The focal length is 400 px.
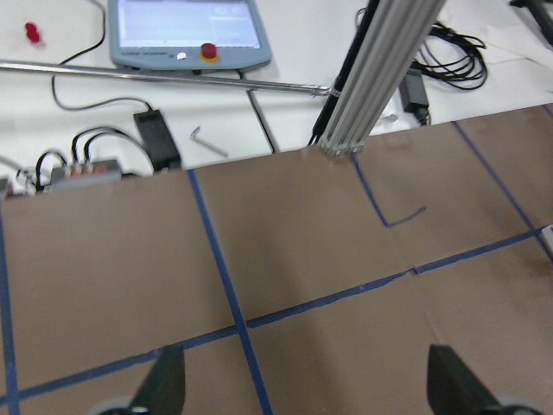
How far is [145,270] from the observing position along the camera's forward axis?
46.3 cm

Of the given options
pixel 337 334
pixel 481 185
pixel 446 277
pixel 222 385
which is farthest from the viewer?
pixel 481 185

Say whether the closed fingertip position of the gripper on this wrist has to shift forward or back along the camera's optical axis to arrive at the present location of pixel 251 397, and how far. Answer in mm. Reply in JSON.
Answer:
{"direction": "forward", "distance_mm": 278}

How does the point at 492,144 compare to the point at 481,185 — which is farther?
the point at 492,144

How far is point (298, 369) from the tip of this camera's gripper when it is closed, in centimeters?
32.5

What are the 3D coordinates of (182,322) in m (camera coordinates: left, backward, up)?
(0.110, -0.452, -0.131)

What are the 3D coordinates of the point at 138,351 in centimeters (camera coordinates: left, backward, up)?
(15.3, -43.2, -15.6)

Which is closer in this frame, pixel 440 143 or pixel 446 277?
pixel 446 277

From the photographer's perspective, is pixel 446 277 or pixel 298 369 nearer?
pixel 298 369

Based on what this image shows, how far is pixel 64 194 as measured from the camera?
474mm

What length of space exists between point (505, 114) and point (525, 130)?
0.041 m

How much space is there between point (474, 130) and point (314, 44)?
1.120ft

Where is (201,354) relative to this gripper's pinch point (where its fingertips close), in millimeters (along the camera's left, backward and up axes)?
(99, -283, -106)

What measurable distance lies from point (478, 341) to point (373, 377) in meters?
0.152

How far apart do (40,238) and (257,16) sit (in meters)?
0.533

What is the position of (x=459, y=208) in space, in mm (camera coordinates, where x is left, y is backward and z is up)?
(-260, -580, -3)

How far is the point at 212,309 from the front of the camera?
1.519ft

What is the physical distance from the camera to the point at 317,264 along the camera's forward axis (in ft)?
1.665

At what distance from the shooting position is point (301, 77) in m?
0.727

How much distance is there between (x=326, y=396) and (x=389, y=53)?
39.0 cm

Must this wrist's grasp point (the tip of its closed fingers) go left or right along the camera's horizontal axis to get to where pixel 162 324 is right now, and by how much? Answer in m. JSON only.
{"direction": "left", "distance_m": 0.144}

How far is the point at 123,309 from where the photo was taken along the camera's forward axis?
445 mm

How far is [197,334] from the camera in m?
0.451

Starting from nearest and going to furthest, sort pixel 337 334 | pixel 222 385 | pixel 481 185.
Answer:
pixel 222 385 → pixel 337 334 → pixel 481 185

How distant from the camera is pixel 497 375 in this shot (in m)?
0.502

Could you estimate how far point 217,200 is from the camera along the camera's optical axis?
510 mm

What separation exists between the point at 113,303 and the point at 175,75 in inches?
14.19
